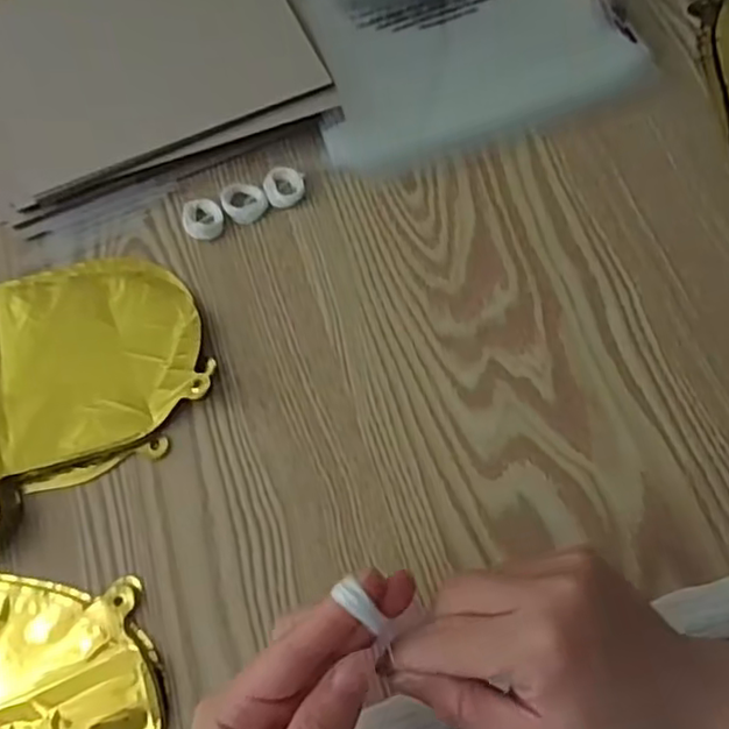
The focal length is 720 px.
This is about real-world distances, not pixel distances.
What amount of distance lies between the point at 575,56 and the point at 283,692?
0.422m

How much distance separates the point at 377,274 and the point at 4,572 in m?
0.253

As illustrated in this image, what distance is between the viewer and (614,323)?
0.395 m

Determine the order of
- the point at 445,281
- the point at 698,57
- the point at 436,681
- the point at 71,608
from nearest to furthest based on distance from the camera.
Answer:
the point at 436,681 → the point at 71,608 → the point at 445,281 → the point at 698,57

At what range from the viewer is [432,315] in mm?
411

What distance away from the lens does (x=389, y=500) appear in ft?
1.204

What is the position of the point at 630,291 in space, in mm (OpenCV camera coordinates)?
(153, -40, 401)

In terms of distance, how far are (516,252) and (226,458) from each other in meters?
0.204

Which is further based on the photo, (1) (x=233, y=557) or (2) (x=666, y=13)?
(2) (x=666, y=13)

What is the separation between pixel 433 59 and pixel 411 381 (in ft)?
0.758

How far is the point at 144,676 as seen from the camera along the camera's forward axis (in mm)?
341

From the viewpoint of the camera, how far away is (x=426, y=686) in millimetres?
244

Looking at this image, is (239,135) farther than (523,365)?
Yes

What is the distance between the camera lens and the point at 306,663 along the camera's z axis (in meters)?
0.242

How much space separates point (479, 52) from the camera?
0.482 m

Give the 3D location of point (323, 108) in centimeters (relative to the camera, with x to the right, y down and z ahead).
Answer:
(-2.4, -16.0, 46.8)

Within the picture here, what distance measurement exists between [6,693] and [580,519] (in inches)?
11.40

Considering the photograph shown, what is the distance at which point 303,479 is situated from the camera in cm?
37.7

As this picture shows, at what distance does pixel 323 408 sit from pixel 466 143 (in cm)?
19.6

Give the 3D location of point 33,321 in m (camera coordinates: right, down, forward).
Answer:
(-0.190, -0.023, 0.434)

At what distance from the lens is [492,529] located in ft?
1.161

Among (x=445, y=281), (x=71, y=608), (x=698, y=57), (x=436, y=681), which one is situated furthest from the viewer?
(x=698, y=57)

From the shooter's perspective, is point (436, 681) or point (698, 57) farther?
point (698, 57)
